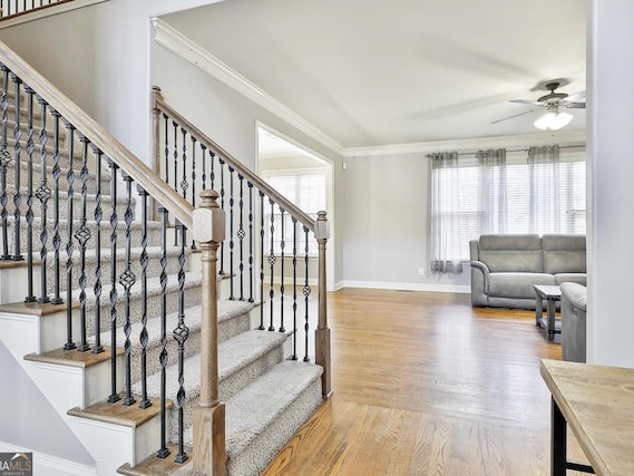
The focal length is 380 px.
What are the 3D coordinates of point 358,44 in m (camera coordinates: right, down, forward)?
(0.35, -1.62, 3.14)

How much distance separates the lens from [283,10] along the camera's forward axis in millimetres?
2698

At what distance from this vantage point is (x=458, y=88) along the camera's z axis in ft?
13.4

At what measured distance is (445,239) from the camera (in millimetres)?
6518

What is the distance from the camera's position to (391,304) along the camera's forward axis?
5.44m

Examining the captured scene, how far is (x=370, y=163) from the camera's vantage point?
707 cm

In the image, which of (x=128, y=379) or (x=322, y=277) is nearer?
(x=128, y=379)

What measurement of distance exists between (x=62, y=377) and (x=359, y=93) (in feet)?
12.5

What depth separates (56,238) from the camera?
5.24ft

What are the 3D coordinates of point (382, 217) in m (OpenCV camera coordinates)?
(1.23, -0.38, 7.02)

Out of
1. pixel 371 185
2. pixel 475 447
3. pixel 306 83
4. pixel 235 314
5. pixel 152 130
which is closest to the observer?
pixel 475 447

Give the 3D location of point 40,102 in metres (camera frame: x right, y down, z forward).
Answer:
(-1.24, -0.61, 1.69)

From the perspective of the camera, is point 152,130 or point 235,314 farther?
point 152,130

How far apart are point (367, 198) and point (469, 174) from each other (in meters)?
1.83

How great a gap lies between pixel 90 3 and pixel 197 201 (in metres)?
1.71

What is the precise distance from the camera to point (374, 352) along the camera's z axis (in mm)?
3332

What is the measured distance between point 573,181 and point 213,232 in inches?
249

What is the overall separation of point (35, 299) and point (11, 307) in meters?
0.09

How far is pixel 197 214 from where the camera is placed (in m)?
1.35

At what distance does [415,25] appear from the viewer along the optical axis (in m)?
2.86

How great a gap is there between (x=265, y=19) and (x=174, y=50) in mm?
801

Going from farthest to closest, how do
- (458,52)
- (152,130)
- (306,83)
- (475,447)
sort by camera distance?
(306,83)
(458,52)
(152,130)
(475,447)

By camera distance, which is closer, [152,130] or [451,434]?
[451,434]
